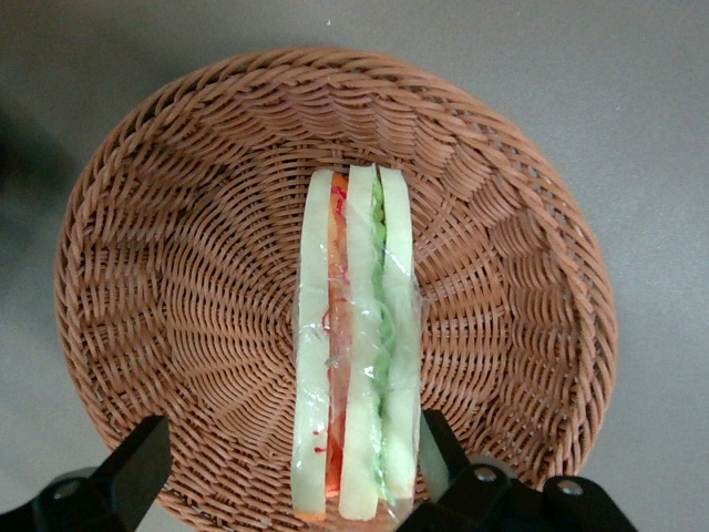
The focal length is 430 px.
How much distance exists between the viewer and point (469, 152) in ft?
0.60

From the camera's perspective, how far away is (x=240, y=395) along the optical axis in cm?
27.8

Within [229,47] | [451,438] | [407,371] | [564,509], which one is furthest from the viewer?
[229,47]

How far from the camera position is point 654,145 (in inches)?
8.42

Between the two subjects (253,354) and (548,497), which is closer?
(548,497)

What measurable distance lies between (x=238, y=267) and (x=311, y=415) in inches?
4.92

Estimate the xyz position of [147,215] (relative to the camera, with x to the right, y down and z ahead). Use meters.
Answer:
(-0.119, -0.032, 0.243)

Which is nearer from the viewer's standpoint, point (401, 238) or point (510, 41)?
point (401, 238)

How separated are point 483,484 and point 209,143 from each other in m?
0.20

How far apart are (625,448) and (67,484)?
0.940 feet

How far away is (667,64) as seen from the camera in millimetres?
204

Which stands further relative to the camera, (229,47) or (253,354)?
(253,354)

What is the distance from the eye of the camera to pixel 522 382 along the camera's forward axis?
233 millimetres

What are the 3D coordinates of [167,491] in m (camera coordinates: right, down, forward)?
(-0.118, 0.137, 0.265)

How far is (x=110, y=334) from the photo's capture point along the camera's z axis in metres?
0.26

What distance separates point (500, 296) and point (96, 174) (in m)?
0.22

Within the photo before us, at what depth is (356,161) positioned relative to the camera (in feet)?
0.74

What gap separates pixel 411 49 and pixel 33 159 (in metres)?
0.25

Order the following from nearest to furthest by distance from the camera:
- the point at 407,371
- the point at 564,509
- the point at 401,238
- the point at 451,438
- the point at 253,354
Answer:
the point at 564,509 < the point at 451,438 < the point at 407,371 < the point at 401,238 < the point at 253,354

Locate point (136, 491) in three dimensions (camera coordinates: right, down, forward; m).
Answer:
(-0.063, 0.062, 0.121)

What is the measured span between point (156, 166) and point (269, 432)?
0.586 ft

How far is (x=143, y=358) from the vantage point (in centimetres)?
27.3

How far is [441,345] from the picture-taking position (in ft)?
0.80
